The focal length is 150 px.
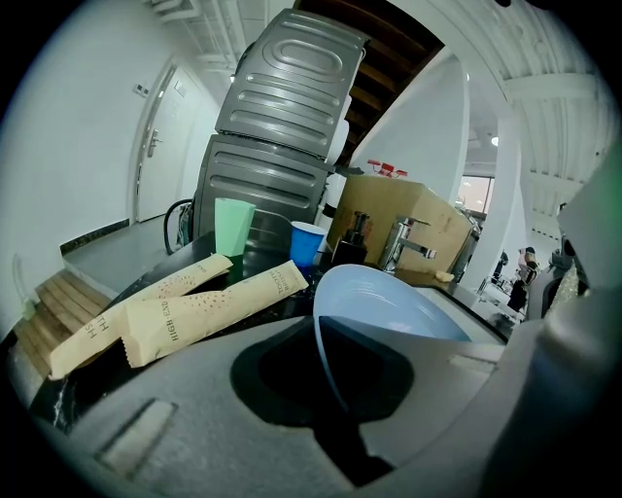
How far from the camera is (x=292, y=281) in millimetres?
194

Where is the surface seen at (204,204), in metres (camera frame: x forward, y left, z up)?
(0.496, 0.435, 0.162)

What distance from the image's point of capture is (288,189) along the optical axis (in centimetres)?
55.6

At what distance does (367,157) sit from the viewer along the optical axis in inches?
66.18

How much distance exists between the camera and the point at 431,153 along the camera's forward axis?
2.723 feet

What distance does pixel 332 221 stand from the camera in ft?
3.11

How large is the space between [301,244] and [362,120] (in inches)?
78.81

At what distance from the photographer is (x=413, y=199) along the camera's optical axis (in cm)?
40.7

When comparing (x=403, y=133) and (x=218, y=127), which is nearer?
(x=218, y=127)

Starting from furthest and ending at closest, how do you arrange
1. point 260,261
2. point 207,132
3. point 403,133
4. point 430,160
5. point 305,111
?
point 207,132
point 403,133
point 430,160
point 305,111
point 260,261

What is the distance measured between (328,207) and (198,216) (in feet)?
3.27

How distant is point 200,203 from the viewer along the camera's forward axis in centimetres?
49.1

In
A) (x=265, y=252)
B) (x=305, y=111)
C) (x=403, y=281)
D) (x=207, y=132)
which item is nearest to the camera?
(x=265, y=252)

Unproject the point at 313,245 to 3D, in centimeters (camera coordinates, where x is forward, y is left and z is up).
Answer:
(27.5, 0.0, 0.0)

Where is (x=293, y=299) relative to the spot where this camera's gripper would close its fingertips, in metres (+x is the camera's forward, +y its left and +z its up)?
(0.077, 0.034, -0.018)

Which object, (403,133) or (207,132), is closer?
(403,133)

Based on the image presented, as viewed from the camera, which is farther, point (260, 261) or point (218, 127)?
point (218, 127)

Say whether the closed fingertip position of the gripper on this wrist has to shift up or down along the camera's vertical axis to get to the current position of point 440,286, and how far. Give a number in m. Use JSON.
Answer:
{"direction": "down", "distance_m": 0.098}

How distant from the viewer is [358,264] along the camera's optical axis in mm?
322

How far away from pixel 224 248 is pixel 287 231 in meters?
0.39

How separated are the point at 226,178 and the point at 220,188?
0.05 metres

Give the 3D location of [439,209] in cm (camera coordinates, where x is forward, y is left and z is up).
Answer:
(42.7, -45.6, 13.0)

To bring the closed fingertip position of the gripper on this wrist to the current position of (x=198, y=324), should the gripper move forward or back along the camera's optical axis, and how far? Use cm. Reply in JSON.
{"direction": "back", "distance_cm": 2.0}

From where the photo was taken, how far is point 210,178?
0.47 meters

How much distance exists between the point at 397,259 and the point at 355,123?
1.86 metres

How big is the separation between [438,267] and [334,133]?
0.78m

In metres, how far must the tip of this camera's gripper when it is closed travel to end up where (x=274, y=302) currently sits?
0.08
